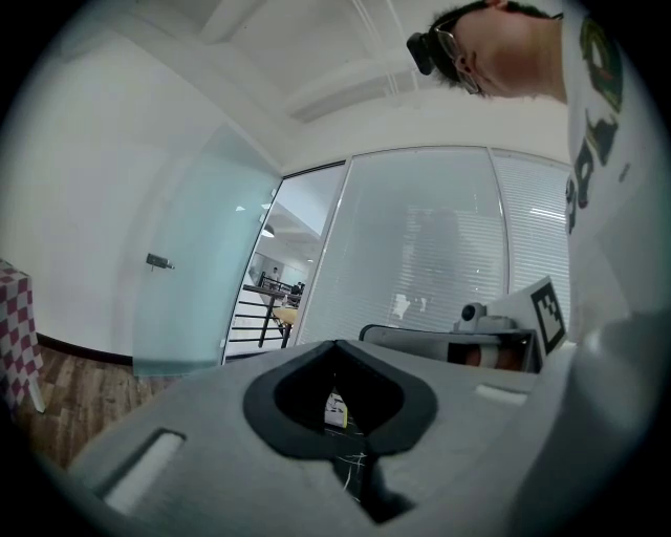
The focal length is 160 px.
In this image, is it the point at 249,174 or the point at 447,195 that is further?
the point at 249,174

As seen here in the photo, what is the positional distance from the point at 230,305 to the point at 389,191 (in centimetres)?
175.7

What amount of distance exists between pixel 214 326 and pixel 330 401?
1362mm

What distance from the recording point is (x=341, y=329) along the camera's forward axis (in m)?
0.860

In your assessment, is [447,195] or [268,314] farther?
[268,314]

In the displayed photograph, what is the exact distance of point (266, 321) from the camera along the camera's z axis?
2.124 metres

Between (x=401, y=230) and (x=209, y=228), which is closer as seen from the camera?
(x=401, y=230)

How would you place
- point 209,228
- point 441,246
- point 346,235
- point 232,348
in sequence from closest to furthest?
point 441,246, point 346,235, point 209,228, point 232,348

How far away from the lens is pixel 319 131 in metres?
1.686

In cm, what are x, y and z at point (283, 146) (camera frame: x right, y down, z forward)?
(-66.2, -153.7, 169.8)

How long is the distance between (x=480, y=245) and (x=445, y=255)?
0.659ft

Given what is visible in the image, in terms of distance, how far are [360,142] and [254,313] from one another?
238.6 centimetres

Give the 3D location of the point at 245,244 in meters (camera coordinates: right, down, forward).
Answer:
(-0.918, -0.213, 1.494)

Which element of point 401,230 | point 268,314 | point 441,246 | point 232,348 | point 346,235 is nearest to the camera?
point 441,246

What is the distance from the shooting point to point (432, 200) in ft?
2.697

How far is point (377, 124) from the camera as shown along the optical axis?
1.239m

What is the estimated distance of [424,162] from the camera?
3.006ft

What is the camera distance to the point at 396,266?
2.694 feet

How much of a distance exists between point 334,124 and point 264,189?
3.976 feet

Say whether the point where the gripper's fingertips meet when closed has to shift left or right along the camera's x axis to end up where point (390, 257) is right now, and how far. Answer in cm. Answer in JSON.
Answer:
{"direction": "right", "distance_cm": 30.1}

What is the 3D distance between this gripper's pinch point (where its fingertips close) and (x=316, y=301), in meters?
0.908

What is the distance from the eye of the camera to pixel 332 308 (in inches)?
36.37

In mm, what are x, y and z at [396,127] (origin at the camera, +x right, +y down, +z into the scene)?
(563, -1264, 1116)

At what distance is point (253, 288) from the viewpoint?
6.251 feet

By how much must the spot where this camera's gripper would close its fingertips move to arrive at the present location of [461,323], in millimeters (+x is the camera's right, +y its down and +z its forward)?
(129, 9, 29)

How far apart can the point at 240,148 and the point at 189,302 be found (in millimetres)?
1508

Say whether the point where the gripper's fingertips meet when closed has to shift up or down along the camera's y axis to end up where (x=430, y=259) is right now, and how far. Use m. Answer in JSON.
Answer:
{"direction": "up", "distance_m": 0.085}
